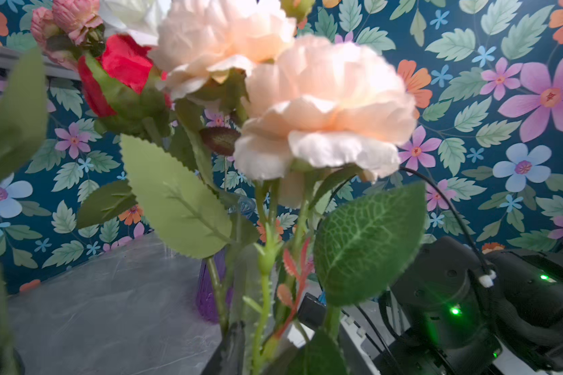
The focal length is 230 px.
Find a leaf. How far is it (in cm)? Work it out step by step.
Location: (517, 44)
Opposite edges: (518, 22), (539, 39)
Size in the image = sqrt((539 - 518)^2 + (39 - 22)^2) = 27 px
Physical size ≈ 4.4 cm
Distance = focal length * physical size / size in the image = 230 * 4.4 / 27 = 37.5 cm
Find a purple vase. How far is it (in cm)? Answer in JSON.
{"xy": [206, 307], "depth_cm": 43.8}
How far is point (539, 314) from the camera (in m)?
0.182
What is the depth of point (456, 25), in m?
0.416
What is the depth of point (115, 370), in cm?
34.2
